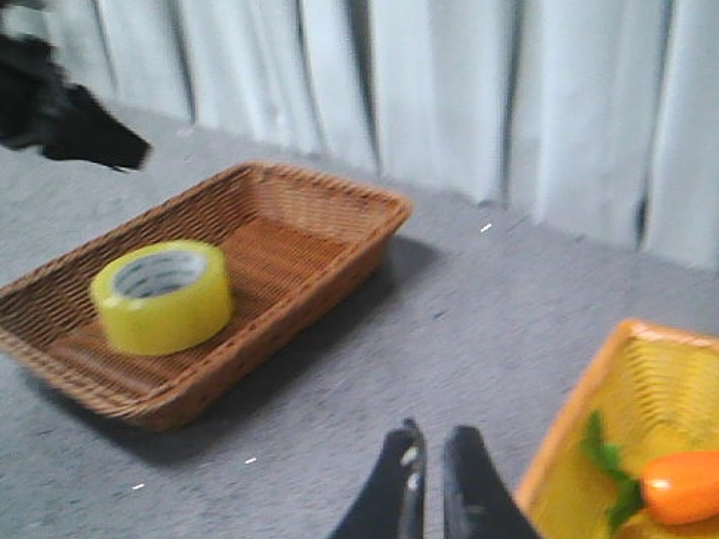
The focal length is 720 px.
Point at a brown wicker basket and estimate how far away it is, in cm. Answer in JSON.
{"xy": [304, 239], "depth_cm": 75.5}
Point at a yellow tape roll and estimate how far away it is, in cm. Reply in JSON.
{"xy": [161, 299], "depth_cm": 59.4}
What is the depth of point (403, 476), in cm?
9.4
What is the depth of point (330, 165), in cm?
91.6
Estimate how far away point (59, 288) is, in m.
0.644
